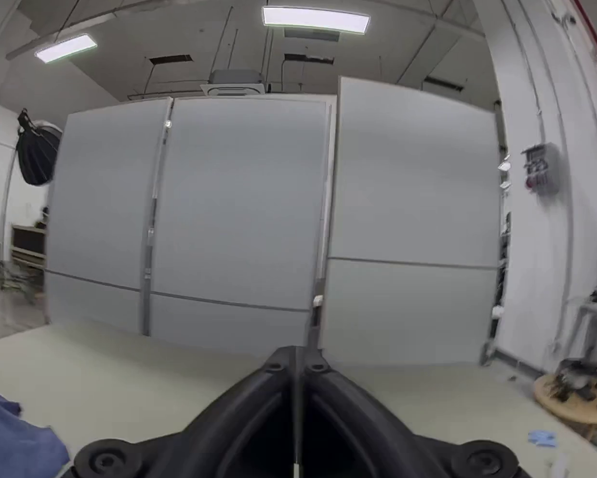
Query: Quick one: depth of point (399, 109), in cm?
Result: 158.7 cm
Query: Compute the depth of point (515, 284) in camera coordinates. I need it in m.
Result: 1.731 m
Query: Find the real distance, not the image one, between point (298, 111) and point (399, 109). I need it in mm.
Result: 662 mm
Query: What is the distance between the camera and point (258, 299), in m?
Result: 1.523 m
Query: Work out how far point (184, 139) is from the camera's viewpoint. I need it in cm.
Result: 149.3 cm
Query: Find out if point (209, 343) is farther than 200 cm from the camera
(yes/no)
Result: no
